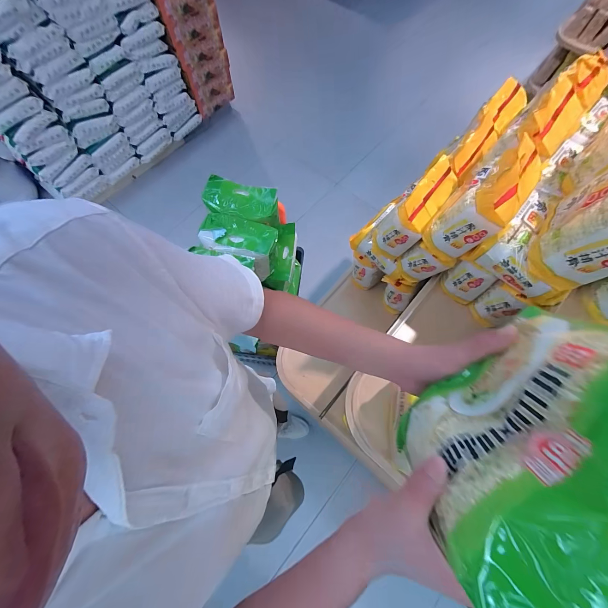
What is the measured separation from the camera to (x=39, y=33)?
1128mm

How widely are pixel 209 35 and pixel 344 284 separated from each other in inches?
67.53

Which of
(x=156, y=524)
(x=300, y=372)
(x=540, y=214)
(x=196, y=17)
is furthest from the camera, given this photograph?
(x=196, y=17)

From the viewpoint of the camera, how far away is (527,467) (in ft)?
0.59

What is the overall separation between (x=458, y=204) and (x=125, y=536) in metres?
0.67

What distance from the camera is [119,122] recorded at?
1569mm

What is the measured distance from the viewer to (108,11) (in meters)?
1.24

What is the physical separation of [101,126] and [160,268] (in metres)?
1.79

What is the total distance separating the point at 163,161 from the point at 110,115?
1.890 ft

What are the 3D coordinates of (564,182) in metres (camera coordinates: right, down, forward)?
(0.541, -0.252, 0.586)

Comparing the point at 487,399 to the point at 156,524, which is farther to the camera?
the point at 487,399

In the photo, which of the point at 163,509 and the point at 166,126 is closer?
the point at 163,509

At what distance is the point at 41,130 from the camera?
1336 millimetres

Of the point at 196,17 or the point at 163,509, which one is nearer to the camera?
the point at 163,509

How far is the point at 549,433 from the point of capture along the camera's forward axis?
19.0cm

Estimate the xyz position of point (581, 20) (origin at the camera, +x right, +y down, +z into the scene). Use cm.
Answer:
(140.9, -143.8, 143.7)

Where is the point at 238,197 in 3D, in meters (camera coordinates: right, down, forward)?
(-0.195, -0.318, 0.843)

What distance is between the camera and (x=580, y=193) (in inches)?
19.32

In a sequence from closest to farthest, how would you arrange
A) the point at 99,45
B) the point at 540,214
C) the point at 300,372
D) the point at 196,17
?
the point at 540,214 → the point at 300,372 → the point at 99,45 → the point at 196,17

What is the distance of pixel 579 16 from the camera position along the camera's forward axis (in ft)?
4.73

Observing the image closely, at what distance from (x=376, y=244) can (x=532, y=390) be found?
0.65 metres

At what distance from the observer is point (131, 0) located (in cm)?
128.2

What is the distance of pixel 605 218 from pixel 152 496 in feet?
2.08
